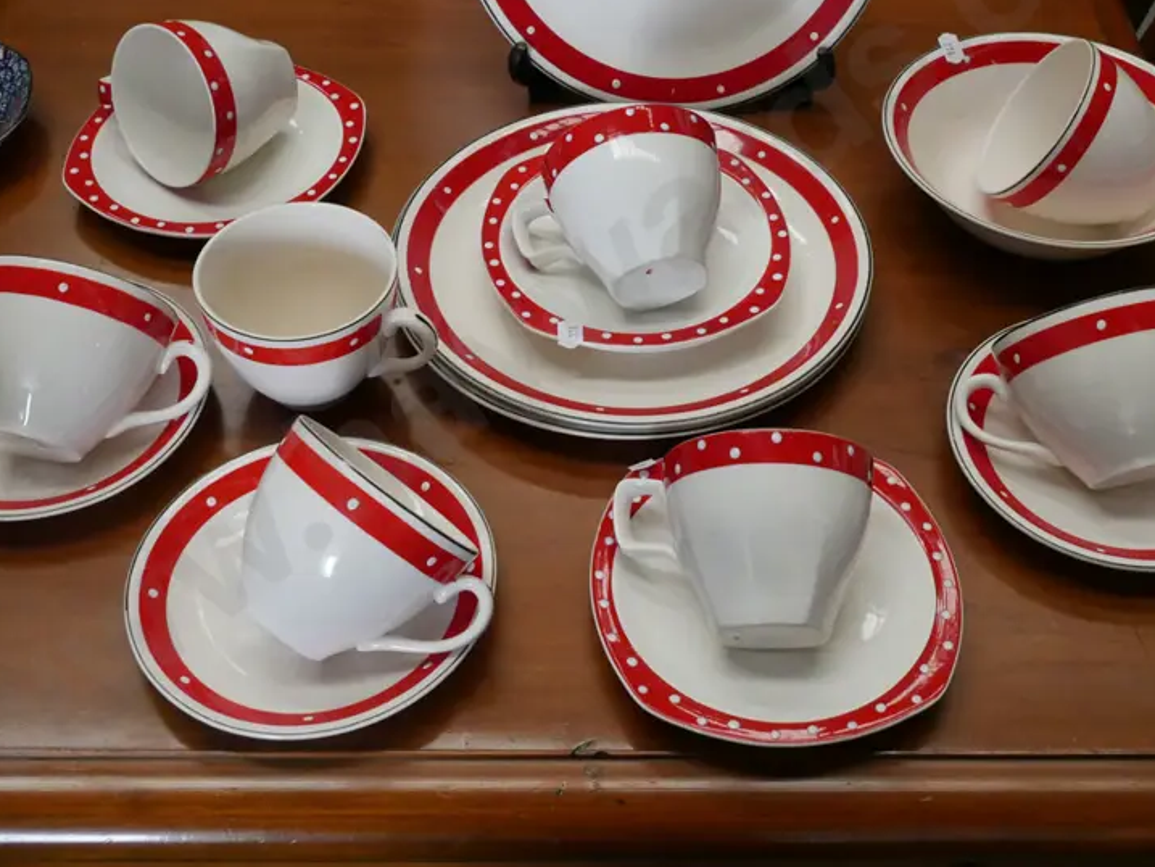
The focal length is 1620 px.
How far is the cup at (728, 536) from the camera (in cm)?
67.0
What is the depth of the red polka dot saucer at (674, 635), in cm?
69.6
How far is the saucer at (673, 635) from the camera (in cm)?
69.6
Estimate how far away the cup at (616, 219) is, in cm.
77.1
